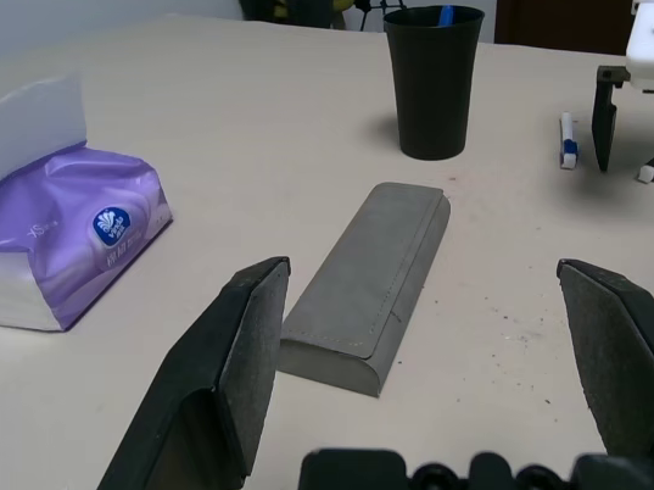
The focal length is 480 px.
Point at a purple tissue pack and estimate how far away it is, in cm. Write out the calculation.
Location: (76, 211)
Edges: (79, 95), (79, 316)
Span in the image = 316 − 95 = 221 px
Real span ≈ 13.9 cm
Depth = focal length × real span ÷ span in the image = 480 × 13.9 ÷ 221 = 30.2 cm
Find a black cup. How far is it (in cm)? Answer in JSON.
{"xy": [432, 59], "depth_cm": 36.1}
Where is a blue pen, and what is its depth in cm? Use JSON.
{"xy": [446, 14], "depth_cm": 40.3}
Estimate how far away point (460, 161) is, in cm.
41.2
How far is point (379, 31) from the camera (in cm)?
241.3
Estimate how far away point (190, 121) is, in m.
0.532
